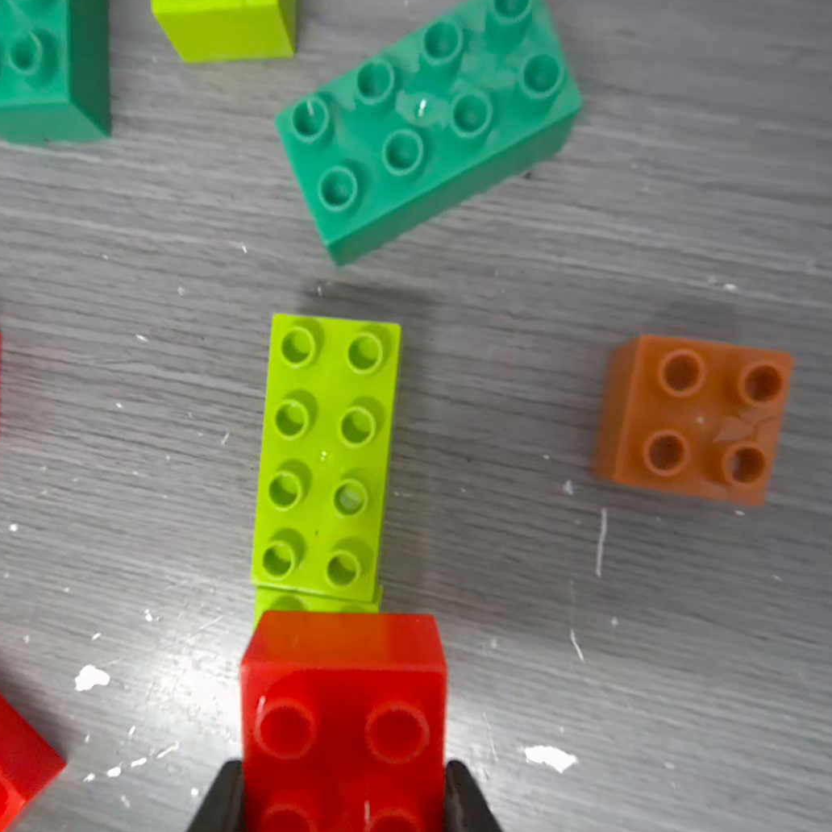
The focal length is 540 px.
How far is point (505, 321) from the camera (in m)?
0.14
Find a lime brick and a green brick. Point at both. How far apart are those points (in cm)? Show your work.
Lime brick: at (321, 495), depth: about 13.3 cm
Green brick: at (460, 105), depth: about 11.9 cm
Offset in the image plane: about 8.7 cm
Depth offset = 13.3 - 11.9 = 1.4 cm
Total distance = sqrt(offset in the image plane^2 + depth offset^2) = sqrt(8.7^2 + 1.4^2) = 8.8 cm
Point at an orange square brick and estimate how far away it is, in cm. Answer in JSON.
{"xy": [692, 397], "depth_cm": 12.0}
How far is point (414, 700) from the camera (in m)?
0.08
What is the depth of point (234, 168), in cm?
15.0
